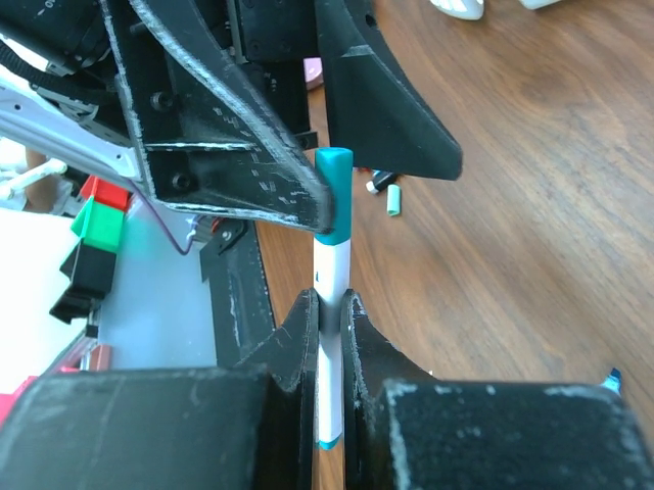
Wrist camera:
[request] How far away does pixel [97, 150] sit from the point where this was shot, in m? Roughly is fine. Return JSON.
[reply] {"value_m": 0.50}
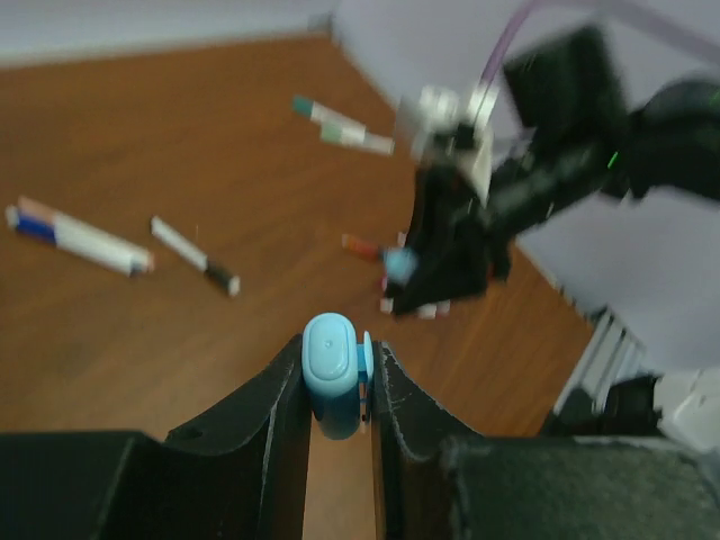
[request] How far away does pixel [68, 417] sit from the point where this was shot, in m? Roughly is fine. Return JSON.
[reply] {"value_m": 0.34}
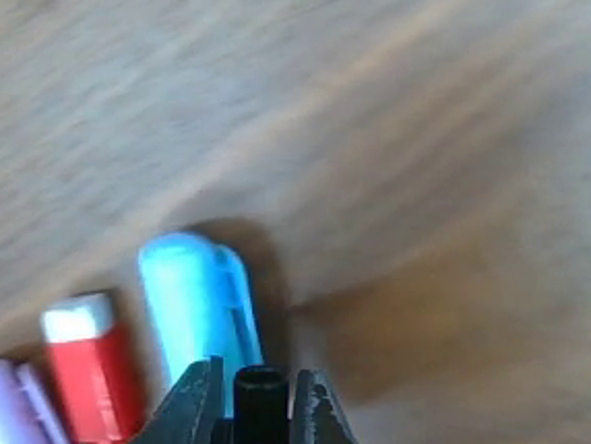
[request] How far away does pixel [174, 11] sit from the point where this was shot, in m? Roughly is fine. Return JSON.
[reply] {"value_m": 0.16}
